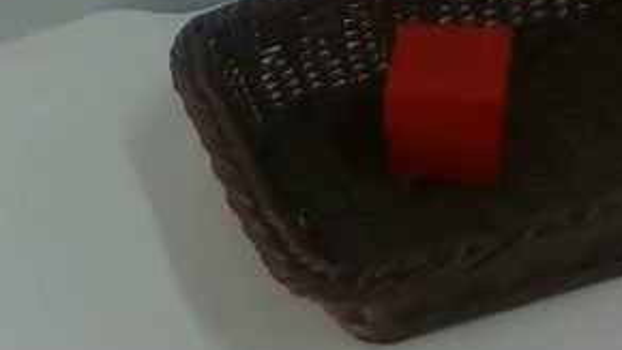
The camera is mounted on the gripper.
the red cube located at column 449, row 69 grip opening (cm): 5
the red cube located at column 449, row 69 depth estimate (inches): 22
